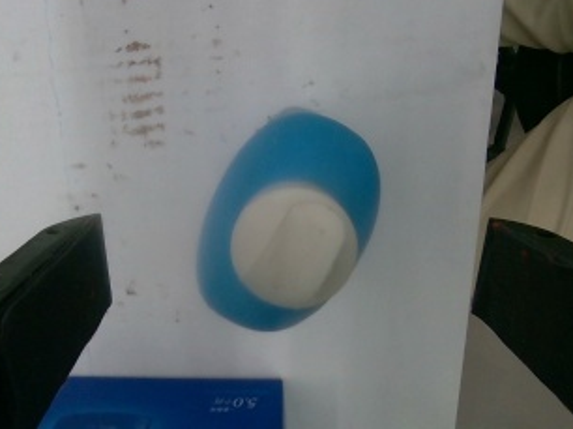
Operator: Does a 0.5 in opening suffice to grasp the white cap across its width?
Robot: no
